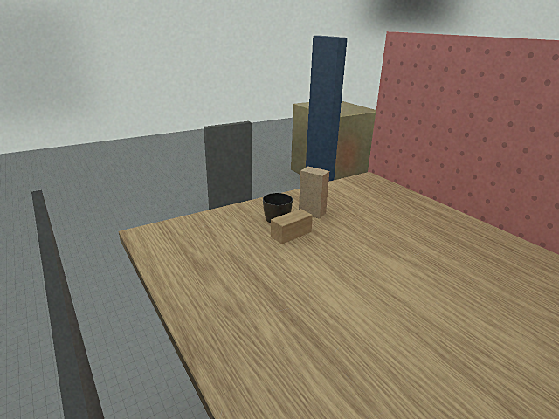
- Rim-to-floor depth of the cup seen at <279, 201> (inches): 2.2
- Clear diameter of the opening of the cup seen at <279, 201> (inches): 3.0
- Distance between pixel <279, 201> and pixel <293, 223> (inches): 6.1
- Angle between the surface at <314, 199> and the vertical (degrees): 0
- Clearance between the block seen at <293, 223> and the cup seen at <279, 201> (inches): 1.1
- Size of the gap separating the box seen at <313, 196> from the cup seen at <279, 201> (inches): 1.2
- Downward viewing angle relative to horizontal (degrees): 26
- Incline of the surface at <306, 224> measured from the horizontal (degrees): 90
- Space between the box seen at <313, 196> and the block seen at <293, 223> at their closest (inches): 2.6
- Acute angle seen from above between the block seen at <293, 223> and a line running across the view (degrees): 39
